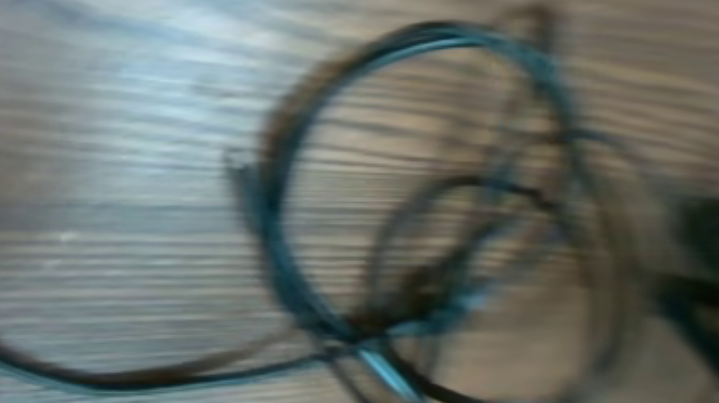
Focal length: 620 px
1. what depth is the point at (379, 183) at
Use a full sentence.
The z-distance from the camera to the point at (379, 183) is 0.256 m.
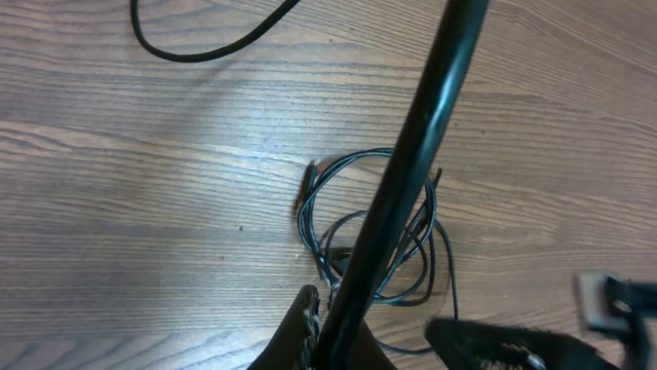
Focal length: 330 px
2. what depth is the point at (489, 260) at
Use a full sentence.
The z-distance from the camera to the point at (489, 260) is 0.413 m.
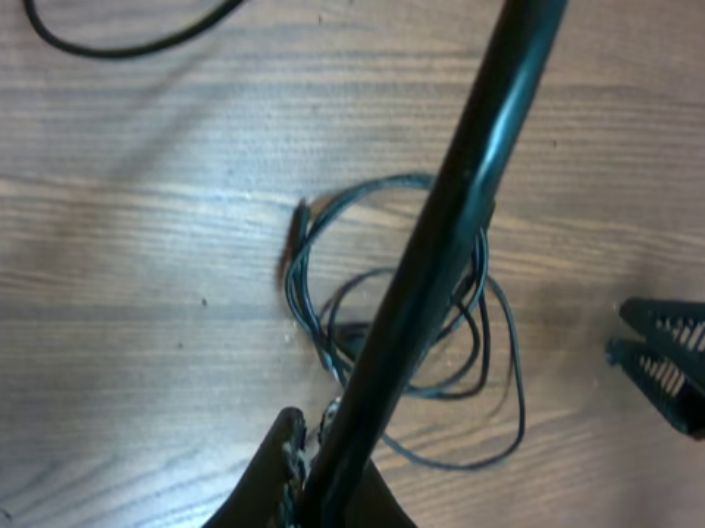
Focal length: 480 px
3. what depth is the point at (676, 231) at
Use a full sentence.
The z-distance from the camera to the point at (676, 231) is 0.464 m.
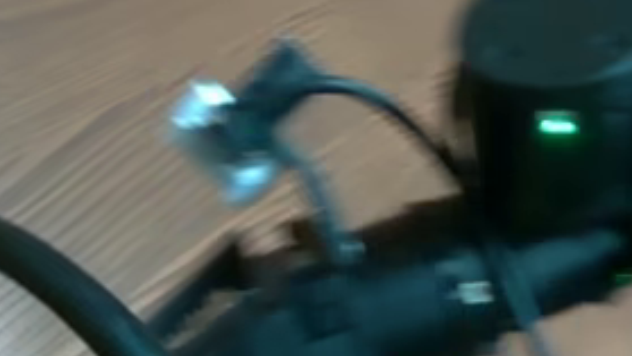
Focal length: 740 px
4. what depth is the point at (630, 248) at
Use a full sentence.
The z-distance from the camera to the point at (630, 248) is 0.260 m.
